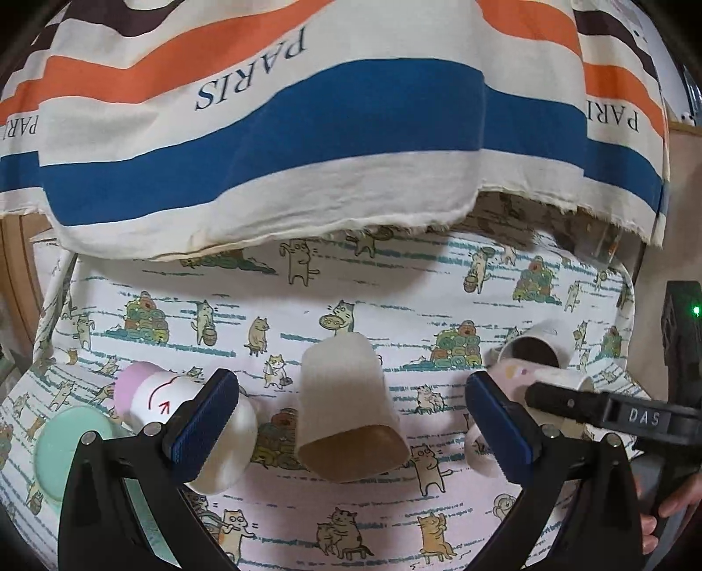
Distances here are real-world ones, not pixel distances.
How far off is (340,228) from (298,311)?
0.472 ft

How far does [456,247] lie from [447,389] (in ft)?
0.511

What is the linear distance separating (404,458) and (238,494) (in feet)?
0.421

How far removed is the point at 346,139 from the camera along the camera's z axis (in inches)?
5.36

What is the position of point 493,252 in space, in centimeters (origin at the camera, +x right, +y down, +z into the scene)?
(16.3, -4.7, 27.5)

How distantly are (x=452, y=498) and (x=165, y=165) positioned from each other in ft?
1.189

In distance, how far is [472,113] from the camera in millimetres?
138

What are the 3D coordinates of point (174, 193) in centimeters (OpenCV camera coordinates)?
(-14.3, -8.1, 17.6)

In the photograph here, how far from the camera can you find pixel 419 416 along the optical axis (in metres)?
0.237

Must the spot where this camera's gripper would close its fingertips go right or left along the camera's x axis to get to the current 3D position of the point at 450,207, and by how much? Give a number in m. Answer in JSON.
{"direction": "right", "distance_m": 0.066}

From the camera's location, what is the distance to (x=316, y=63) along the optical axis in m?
0.125

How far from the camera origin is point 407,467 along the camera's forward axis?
0.184 m

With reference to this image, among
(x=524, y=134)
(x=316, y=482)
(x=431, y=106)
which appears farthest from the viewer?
(x=524, y=134)

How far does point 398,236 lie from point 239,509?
277mm

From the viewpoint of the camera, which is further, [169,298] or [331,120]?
[169,298]

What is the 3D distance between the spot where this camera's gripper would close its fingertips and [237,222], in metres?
0.114

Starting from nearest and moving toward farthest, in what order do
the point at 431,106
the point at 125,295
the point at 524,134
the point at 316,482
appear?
1. the point at 431,106
2. the point at 316,482
3. the point at 524,134
4. the point at 125,295

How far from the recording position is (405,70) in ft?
0.386

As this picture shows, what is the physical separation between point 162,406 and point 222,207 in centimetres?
13.7

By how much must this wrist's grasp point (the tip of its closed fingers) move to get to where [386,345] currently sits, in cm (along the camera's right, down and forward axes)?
(4.3, 2.6, 17.5)

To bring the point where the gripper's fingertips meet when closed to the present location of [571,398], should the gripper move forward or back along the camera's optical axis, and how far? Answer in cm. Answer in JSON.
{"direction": "back", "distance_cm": 1.9}

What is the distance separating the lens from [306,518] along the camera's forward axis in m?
0.137

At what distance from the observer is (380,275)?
277 millimetres

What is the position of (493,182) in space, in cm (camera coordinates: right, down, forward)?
(14.0, -10.8, 22.1)

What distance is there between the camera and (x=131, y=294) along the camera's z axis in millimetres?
254

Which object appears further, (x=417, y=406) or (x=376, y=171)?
(x=417, y=406)
